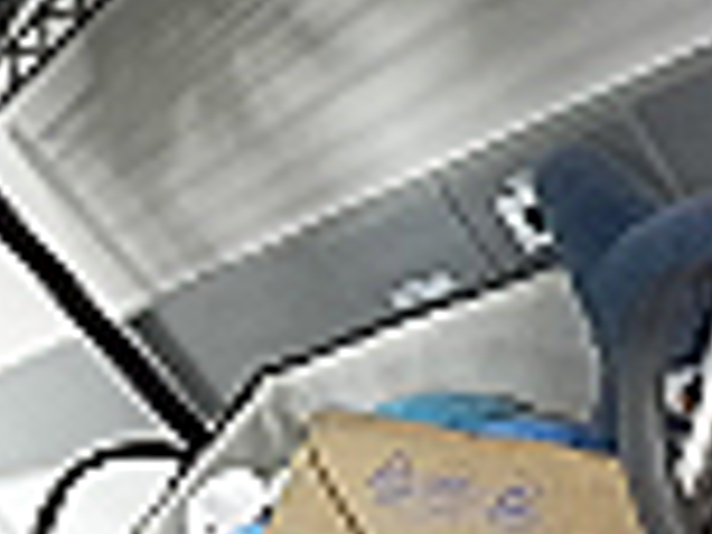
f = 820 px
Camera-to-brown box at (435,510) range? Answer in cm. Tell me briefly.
Close to 28.3 cm.
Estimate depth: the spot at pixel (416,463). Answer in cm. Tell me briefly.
29.1 cm or so.
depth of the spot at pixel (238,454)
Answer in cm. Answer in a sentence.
The depth is 53.0 cm.
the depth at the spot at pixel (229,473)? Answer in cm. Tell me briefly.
Maybe 48.6 cm.
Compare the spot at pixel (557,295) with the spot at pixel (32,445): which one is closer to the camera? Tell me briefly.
Looks like the spot at pixel (557,295).
